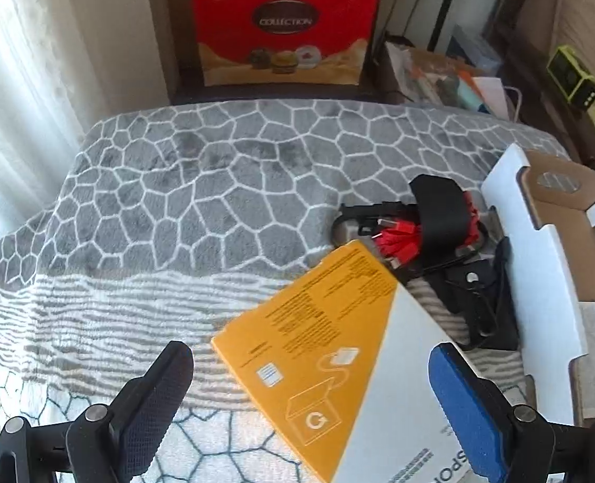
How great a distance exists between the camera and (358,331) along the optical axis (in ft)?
0.515

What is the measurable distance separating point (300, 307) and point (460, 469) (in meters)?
0.122

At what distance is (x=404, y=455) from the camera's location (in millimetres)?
124

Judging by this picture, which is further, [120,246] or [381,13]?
[381,13]

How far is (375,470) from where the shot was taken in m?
0.121

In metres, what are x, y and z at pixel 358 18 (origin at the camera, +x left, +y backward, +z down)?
(-0.105, -0.484, -0.409)

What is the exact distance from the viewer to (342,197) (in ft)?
0.813

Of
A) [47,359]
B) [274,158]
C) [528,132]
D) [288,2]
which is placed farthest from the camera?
[288,2]

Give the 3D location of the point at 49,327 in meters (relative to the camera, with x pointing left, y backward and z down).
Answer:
(0.188, -0.186, 0.061)

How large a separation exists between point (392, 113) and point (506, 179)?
136mm

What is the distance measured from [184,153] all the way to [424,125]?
23.3cm

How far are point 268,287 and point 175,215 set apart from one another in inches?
3.66

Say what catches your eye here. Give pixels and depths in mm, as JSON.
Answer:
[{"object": "black strap", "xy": [446, 216], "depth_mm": 204}, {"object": "patterned blanket", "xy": [187, 214], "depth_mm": 236}, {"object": "black pouch", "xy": [481, 303], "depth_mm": 191}]

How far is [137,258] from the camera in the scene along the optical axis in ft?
0.712

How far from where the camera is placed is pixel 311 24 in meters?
0.495

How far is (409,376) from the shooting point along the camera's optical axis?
0.145 m

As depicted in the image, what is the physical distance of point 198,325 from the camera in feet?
0.642

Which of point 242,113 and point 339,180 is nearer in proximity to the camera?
point 339,180
